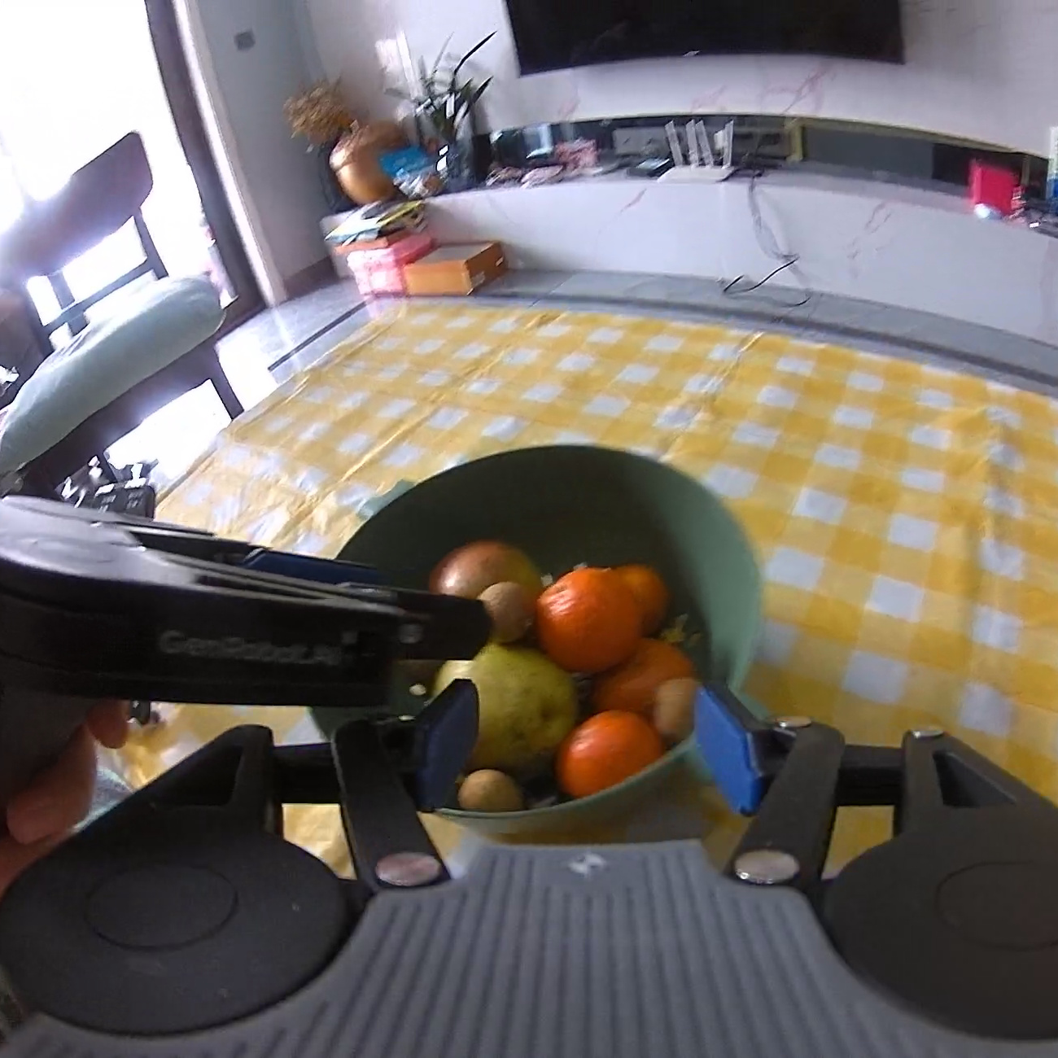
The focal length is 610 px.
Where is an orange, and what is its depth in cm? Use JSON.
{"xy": [609, 747], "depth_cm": 22.0}
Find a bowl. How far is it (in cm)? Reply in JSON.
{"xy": [573, 504], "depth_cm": 31.9}
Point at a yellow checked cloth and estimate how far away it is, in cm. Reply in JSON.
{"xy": [1007, 567], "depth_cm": 30.4}
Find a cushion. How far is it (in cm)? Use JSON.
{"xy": [161, 321], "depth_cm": 71.1}
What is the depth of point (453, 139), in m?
1.818
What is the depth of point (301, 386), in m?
0.616
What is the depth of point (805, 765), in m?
0.080
